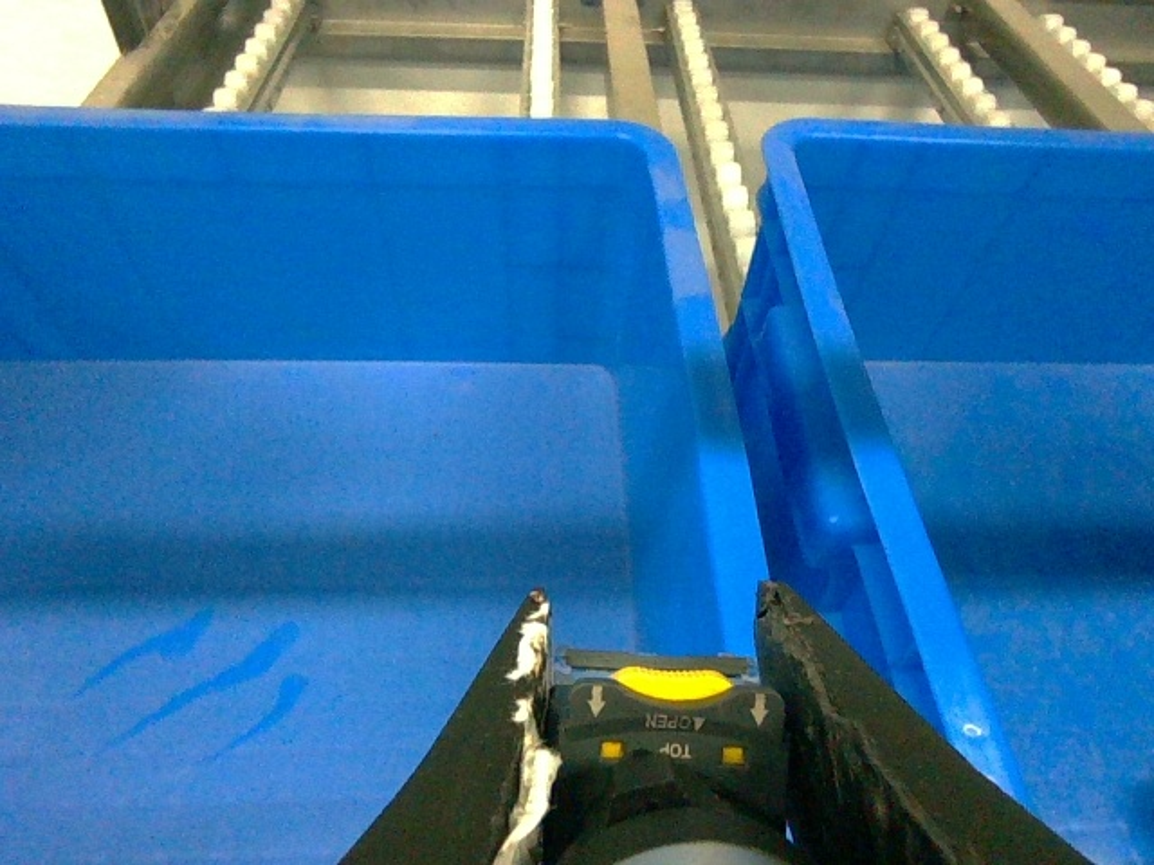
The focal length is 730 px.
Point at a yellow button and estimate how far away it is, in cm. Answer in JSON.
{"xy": [671, 682], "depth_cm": 8.8}
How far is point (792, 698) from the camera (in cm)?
8.5
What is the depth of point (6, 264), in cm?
38.4
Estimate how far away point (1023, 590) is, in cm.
39.3
